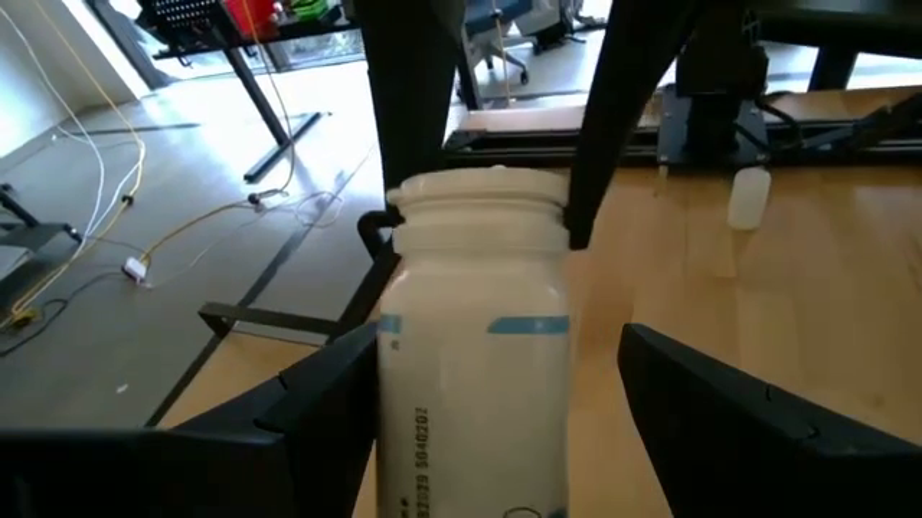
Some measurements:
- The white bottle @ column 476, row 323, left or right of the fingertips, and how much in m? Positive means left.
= 0.008
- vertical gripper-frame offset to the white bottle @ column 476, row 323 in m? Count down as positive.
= -0.018
